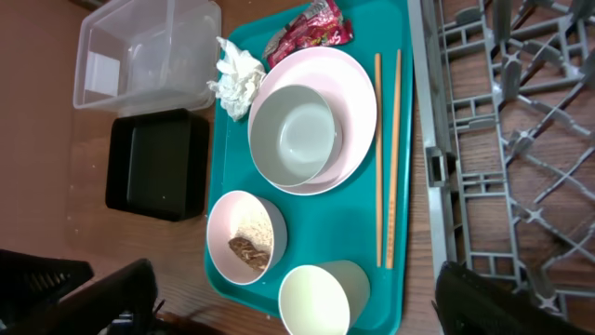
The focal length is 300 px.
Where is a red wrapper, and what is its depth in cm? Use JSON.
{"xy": [311, 22], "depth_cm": 36.8}
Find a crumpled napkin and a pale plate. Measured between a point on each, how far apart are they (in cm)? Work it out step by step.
Crumpled napkin: at (236, 75), depth ~ 44.8 cm
Pale plate: at (358, 102), depth ~ 34.7 cm
Gap in the image plane ~ 17.1 cm
Depth gap = 44.8 - 34.7 = 10.1 cm
Straight-line distance = sqrt(gap in the image plane**2 + depth gap**2) = sqrt(17.1**2 + 10.1**2) = 19.9 cm
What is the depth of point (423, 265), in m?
0.31
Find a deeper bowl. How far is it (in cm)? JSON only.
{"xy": [293, 135], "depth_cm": 40.1}
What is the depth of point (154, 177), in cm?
59.0
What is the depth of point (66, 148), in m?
0.85
